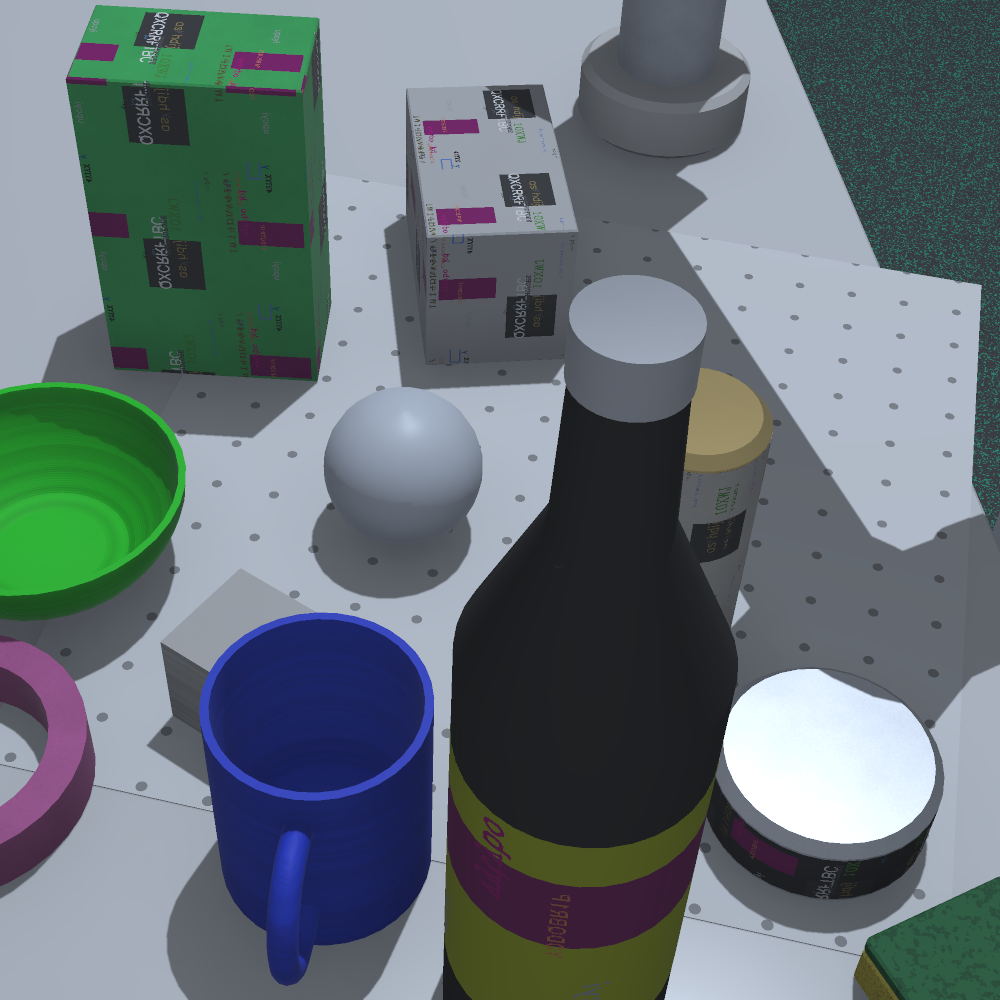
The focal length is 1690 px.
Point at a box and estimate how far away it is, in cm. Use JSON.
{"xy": [488, 224], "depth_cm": 75.5}
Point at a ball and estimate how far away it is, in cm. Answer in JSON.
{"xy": [403, 466], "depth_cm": 67.5}
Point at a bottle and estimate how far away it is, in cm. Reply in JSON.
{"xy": [590, 686], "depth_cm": 41.3}
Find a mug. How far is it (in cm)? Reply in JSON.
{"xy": [316, 738], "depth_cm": 62.5}
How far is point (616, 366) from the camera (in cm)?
35.7
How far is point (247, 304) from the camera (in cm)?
76.0
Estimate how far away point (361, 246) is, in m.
0.865
